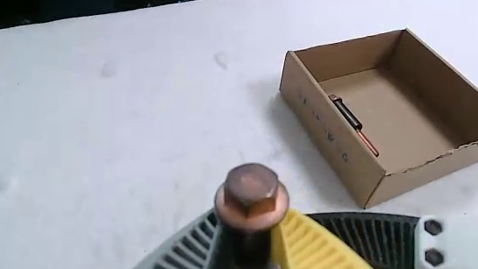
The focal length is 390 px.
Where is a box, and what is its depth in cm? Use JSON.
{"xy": [328, 130], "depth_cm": 40.1}
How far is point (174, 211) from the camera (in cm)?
35.1
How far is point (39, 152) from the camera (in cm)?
38.2
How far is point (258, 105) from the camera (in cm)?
46.0
